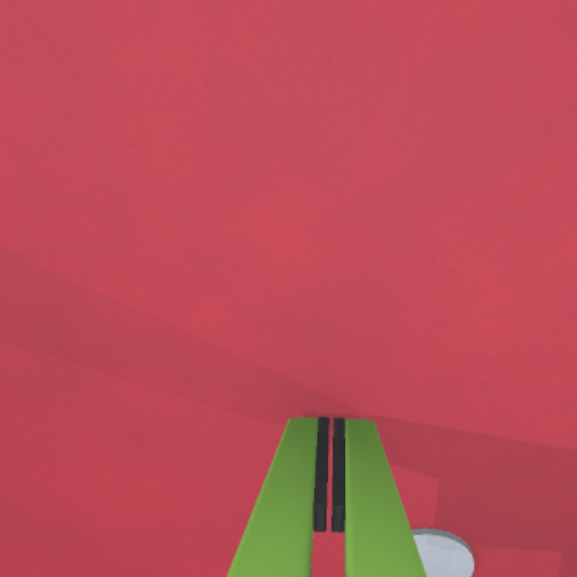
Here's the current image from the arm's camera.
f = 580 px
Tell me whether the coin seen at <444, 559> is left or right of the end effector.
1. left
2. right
2
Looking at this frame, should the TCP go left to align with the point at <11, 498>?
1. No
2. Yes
2
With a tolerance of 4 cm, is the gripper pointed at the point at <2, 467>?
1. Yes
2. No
2
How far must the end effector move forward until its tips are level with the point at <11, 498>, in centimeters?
0.6 cm.
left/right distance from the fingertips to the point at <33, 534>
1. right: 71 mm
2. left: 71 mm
2
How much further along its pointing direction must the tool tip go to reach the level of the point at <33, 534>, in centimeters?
0.6 cm.
